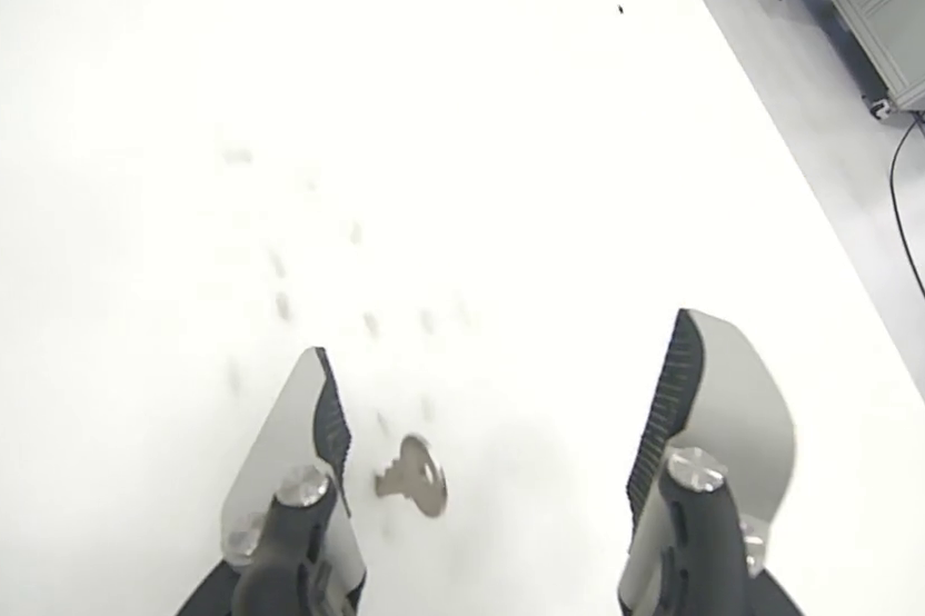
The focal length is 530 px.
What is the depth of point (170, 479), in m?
0.126
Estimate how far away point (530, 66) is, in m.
0.229
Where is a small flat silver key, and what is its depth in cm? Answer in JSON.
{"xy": [414, 474], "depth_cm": 15.0}
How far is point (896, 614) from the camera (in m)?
0.216
